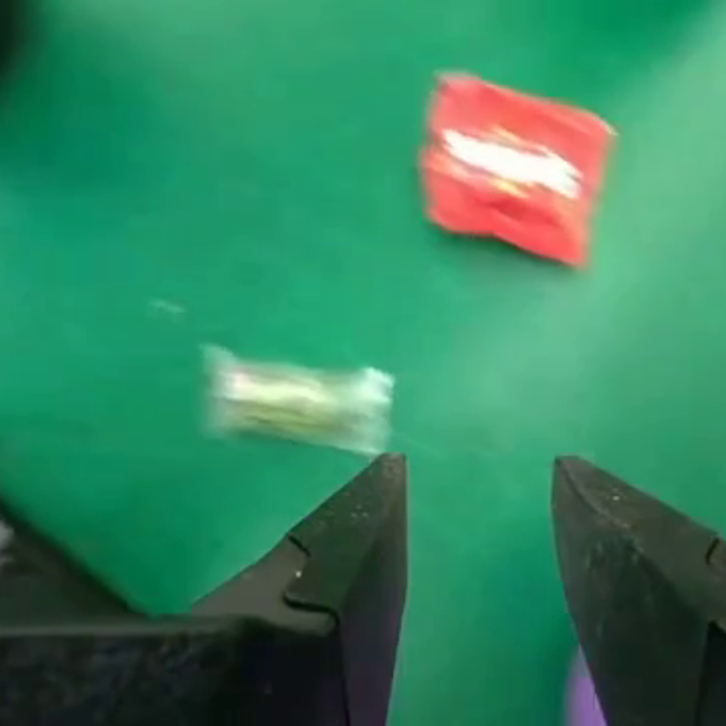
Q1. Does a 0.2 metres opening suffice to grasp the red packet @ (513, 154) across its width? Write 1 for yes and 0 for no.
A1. 1

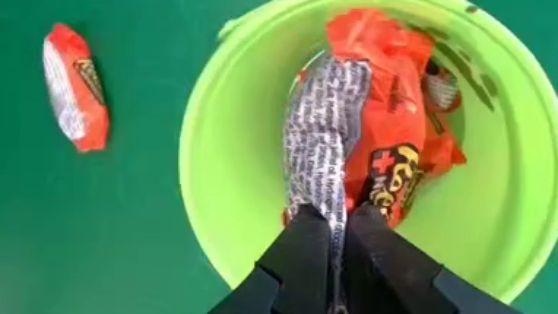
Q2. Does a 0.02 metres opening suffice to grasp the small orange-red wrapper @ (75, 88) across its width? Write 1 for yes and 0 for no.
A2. 0

